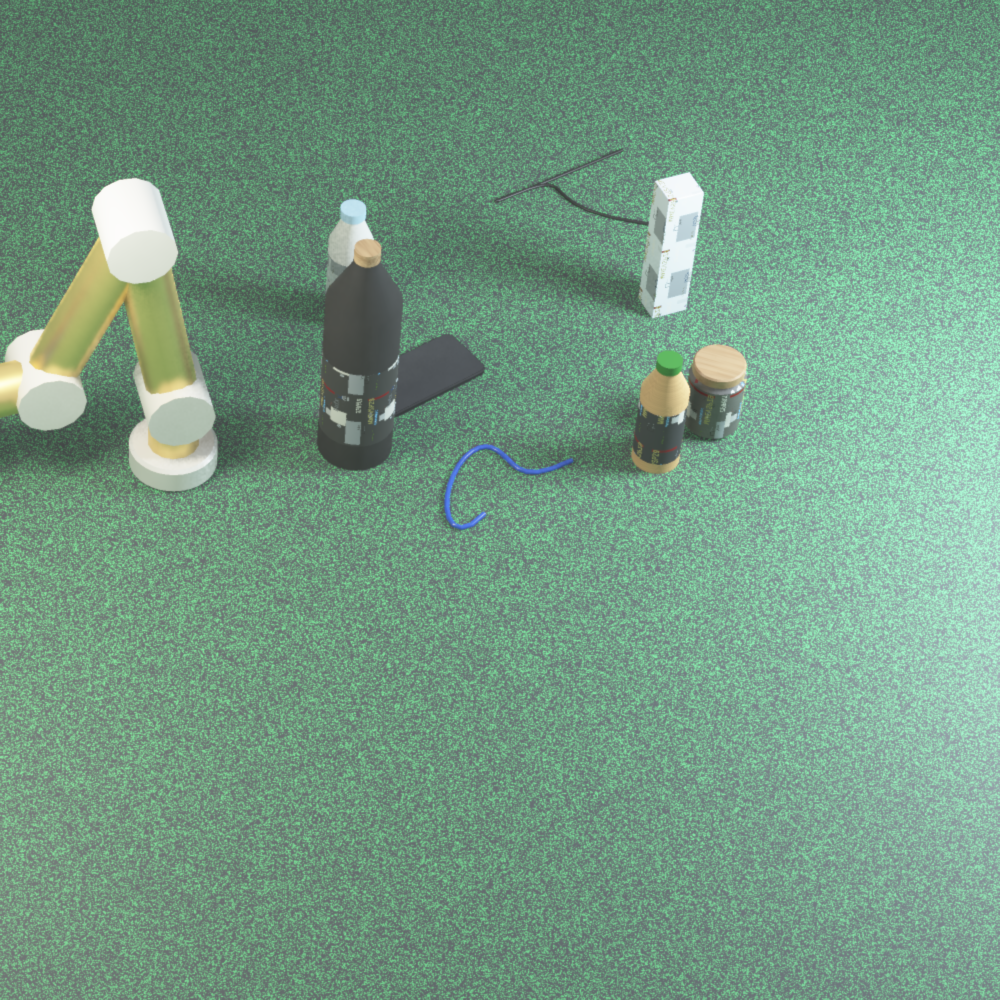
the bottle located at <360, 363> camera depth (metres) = 4.22
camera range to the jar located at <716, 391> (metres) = 4.37
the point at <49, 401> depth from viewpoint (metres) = 4.19
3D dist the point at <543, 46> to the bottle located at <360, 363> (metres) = 0.84
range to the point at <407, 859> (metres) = 3.96
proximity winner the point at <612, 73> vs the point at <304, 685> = point at <304, 685>
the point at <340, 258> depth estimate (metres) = 4.43
